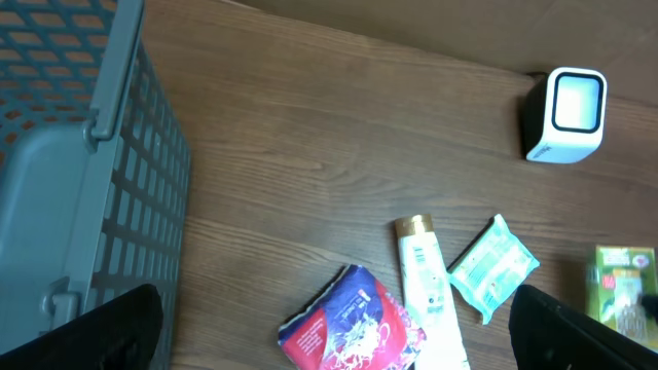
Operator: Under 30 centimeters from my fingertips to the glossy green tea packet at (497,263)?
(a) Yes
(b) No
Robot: b
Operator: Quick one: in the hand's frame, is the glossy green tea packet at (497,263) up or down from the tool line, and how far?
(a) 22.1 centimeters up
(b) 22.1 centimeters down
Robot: b
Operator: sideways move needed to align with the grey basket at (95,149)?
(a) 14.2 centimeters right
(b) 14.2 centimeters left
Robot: b
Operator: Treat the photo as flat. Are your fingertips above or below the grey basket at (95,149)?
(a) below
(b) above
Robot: a
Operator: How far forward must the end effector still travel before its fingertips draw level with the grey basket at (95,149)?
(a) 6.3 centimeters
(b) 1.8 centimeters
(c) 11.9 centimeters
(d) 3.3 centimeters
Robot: c
